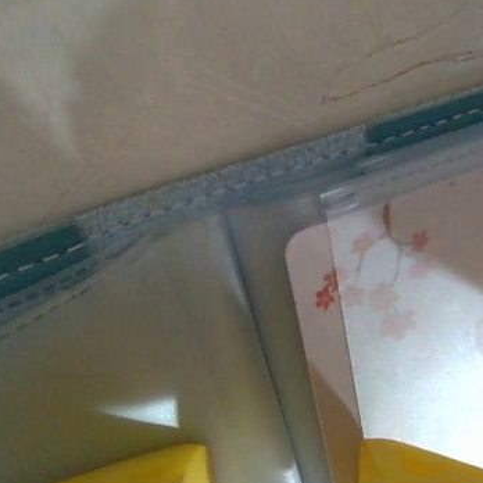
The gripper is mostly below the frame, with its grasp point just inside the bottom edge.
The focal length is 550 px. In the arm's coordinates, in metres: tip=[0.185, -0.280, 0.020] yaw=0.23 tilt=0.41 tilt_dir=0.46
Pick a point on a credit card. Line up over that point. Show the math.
Credit card: pixel (464, 301)
Where the gripper would land: (277, 463)
Gap right in the picture: about 0.036 m
Gap up in the picture: about 0.023 m
Picture right, in the arm's axes = (cos(yaw), sin(yaw)) = (cos(0.23), sin(0.23)) = (0.974, 0.228)
Picture up, in the arm's axes = (-sin(yaw), cos(yaw)) = (-0.228, 0.974)
Move = gap right * picture right + gap up * picture up = 0.036 * (0.974, 0.228) + 0.023 * (-0.228, 0.974) = (0.030, 0.031) m
New position = tip + move = (0.185, -0.280) + (0.030, 0.031) = (0.215, -0.249) m
Distance to move = sqrt(0.030^2 + 0.031^2) = 0.043 m
Already lined up (within 0.02 m)? 0.043 >= 0.02, so no
